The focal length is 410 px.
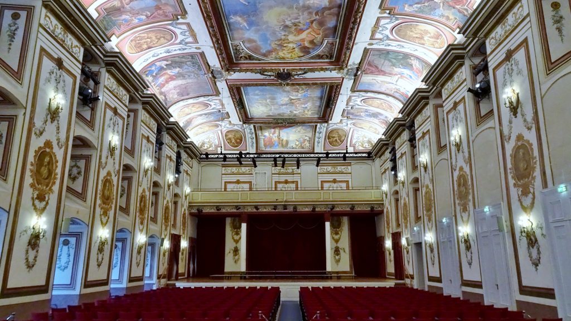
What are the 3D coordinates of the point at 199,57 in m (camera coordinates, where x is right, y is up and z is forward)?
(-3.57, 4.27, 17.06)

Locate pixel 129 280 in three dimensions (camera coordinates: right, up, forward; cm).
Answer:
(-591, -454, 1561)

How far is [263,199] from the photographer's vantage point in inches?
998

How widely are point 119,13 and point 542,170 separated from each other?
12865mm

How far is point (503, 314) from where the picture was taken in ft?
23.8

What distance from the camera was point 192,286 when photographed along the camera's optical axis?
20000 millimetres

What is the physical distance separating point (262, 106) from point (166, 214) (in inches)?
306

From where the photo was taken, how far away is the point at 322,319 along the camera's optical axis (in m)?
6.36

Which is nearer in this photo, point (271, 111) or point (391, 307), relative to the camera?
point (391, 307)

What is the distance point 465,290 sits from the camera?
13.0 metres

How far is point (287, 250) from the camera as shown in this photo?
28594 mm

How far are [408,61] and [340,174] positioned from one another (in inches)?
474

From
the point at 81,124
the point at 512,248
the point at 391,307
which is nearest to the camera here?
the point at 391,307

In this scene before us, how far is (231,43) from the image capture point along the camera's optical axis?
16156 millimetres

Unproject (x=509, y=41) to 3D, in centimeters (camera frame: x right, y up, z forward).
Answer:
(556, 295, 1022)

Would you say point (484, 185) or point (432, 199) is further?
point (432, 199)

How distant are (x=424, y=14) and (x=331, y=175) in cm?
1528

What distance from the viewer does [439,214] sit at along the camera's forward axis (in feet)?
50.3

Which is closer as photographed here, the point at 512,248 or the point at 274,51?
the point at 512,248

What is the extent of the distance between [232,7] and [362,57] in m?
6.07

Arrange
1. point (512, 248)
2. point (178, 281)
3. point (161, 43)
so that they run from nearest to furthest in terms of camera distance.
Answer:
point (512, 248)
point (161, 43)
point (178, 281)

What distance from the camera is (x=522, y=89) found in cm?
954

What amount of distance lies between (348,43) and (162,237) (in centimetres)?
1237
